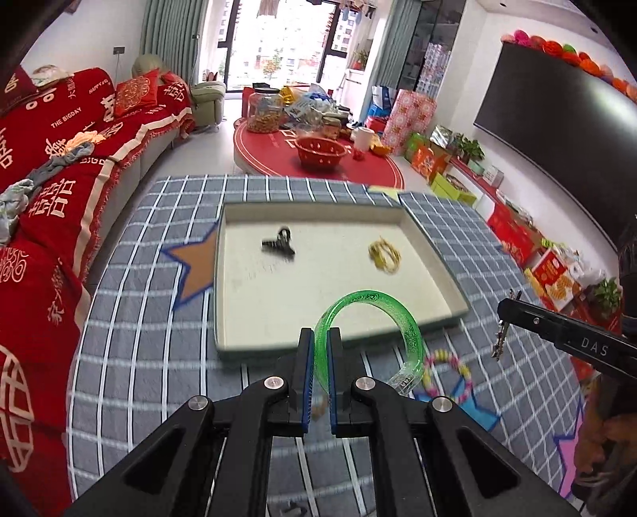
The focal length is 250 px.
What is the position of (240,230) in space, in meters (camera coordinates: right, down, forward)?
(-0.112, -0.057, 0.323)

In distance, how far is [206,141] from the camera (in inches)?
73.08

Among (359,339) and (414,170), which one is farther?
(414,170)

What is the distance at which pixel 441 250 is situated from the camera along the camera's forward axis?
0.394m

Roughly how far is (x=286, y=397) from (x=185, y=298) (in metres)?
0.217

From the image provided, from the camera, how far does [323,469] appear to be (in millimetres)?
157

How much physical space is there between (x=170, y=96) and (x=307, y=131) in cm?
133.6

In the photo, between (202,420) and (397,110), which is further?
(397,110)

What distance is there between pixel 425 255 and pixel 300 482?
1.103 ft

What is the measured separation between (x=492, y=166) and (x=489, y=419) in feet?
7.461

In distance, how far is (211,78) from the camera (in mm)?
2817

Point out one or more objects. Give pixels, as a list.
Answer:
- green bangle [374,306]

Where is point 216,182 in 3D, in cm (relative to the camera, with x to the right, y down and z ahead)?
(-19.3, -16.5, 40.3)

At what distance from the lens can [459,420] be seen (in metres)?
0.053

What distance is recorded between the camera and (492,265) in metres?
0.404

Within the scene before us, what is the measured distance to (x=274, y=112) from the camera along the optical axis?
3.133ft

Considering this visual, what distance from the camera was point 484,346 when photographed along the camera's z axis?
0.271m

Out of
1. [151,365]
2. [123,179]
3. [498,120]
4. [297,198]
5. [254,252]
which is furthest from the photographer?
[498,120]
